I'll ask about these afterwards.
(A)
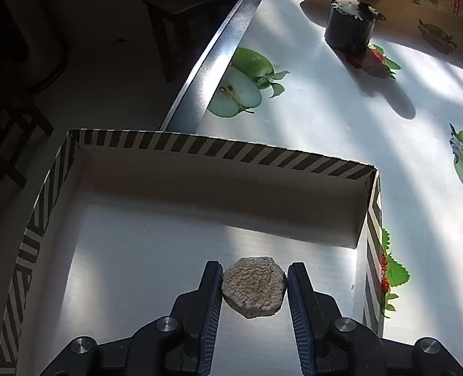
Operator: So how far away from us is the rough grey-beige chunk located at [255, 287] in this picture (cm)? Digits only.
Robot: 10.8
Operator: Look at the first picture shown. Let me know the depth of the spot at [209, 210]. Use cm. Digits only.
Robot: 20.1
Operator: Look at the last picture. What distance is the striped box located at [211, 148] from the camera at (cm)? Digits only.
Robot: 19.9
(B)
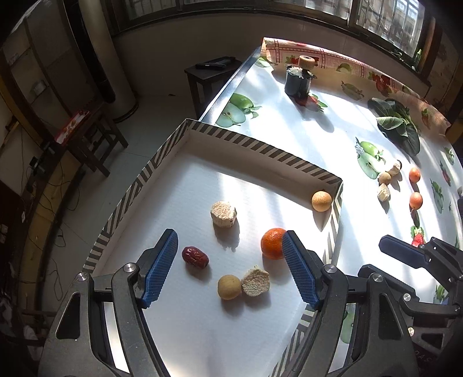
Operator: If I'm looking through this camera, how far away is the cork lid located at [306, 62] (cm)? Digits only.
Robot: 25.8
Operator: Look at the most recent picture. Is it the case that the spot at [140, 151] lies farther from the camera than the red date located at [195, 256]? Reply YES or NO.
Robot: YES
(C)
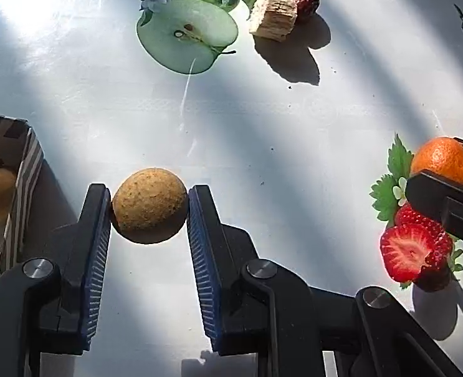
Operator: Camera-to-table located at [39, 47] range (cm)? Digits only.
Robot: 19.2
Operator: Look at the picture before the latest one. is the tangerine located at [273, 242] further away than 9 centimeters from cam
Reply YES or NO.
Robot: YES
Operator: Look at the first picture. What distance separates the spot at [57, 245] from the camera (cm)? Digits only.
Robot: 18.7
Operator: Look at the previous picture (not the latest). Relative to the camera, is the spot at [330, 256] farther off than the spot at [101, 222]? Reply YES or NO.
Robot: NO
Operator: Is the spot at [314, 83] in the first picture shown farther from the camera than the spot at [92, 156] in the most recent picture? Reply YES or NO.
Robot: YES
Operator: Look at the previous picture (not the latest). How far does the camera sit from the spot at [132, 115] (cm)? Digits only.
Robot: 152.2
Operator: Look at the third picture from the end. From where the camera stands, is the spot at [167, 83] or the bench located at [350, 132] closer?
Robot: bench located at [350, 132]
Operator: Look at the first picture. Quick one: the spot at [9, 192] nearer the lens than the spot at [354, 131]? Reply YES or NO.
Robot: NO
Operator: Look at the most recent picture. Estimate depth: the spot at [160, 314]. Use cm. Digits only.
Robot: 17.2
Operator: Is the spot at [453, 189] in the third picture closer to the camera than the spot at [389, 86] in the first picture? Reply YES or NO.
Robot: YES
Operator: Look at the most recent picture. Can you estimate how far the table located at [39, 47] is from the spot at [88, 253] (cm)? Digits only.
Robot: 16.4
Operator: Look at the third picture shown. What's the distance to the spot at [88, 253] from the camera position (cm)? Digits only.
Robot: 8.5
